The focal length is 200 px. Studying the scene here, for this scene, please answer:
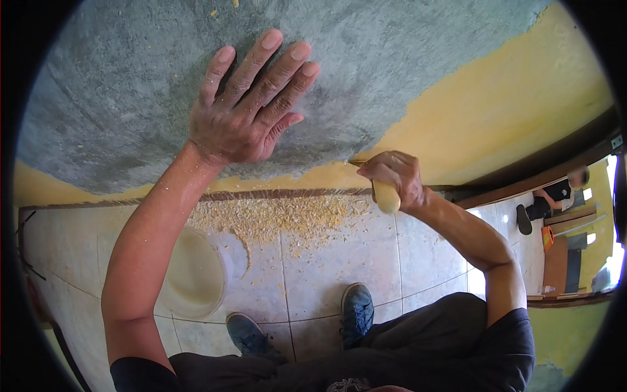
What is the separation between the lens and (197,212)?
52.8 cm

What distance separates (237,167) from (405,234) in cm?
59.0

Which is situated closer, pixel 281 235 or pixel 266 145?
pixel 266 145

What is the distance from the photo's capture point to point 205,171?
7.71 inches

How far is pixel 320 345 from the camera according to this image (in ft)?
1.68

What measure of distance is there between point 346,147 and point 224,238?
0.44 metres

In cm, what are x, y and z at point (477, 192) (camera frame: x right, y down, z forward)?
(68.8, -2.1, 69.1)

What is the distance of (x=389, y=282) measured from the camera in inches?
24.20

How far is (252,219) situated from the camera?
56.5cm

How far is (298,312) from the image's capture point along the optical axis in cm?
53.0

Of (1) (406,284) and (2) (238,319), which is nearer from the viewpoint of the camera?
(2) (238,319)

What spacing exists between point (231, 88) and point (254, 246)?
1.610 ft

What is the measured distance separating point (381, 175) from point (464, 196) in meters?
0.78

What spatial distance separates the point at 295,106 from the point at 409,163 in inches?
6.65

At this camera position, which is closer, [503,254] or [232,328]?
[503,254]

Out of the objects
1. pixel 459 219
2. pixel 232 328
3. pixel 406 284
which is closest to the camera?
pixel 459 219

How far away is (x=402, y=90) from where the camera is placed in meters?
0.18

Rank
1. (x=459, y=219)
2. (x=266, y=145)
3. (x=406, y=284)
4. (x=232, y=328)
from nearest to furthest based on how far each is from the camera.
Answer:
(x=266, y=145) → (x=459, y=219) → (x=232, y=328) → (x=406, y=284)

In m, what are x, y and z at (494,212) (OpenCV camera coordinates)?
(0.982, 0.089, 0.829)

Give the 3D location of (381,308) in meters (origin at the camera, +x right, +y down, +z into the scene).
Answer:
(0.203, 0.375, 0.586)

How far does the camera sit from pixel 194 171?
0.613ft

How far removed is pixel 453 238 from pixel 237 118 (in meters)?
0.35

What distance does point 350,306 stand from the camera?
0.52 m
